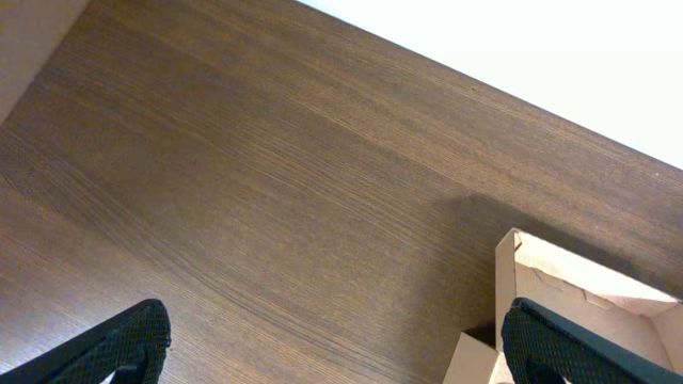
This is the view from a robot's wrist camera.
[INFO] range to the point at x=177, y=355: 0.420 meters
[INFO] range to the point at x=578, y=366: 0.067 meters
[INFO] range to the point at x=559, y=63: 0.397 meters
